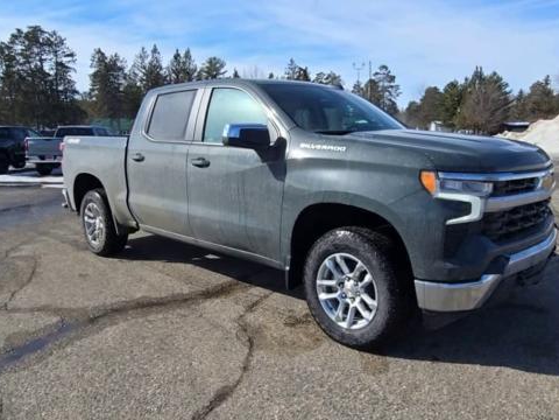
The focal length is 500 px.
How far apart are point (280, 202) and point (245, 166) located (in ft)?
1.53

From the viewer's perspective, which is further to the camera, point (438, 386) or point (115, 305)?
point (115, 305)

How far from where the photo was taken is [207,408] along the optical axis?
2.79m

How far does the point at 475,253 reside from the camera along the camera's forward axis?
2869 mm

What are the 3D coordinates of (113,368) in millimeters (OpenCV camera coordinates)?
(-1065, 1017, 3295)

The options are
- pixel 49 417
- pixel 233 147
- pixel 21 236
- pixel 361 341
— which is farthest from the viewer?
pixel 21 236

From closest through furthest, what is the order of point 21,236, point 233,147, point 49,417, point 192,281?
point 49,417 → point 233,147 → point 192,281 → point 21,236

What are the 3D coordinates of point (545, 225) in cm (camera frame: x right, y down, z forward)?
(195, 11, 353)

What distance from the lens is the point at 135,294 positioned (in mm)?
4683

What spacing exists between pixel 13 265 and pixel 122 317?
2432 millimetres

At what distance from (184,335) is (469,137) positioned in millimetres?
2581

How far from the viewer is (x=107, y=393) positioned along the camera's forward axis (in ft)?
9.79

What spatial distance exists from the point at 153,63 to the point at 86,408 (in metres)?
74.2

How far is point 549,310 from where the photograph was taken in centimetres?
404

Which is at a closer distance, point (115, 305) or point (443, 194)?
point (443, 194)

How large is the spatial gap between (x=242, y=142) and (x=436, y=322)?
5.97ft

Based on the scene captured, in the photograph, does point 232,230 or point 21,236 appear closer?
point 232,230

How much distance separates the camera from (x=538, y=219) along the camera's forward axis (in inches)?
137

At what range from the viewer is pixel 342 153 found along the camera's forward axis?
3.33 meters

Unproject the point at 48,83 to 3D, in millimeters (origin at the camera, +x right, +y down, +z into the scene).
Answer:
(-28501, -15642, 63812)

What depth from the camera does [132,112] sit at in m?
71.8

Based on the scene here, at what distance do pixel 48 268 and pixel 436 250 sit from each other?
441 cm

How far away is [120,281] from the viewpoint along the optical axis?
5.08m
